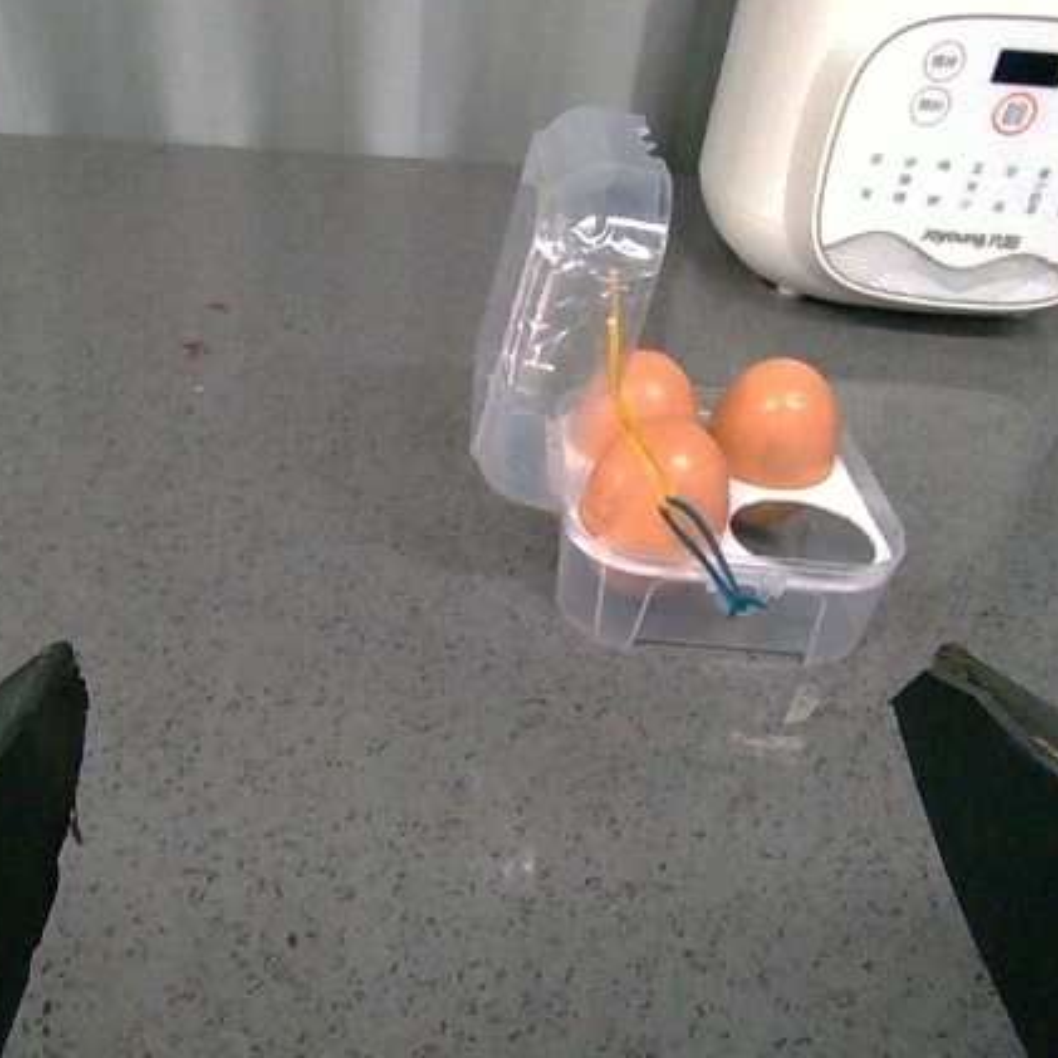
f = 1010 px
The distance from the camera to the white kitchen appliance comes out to 44.1 cm.
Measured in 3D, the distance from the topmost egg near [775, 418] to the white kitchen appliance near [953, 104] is 23.6 cm.
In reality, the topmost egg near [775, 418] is 3.8 cm wide.
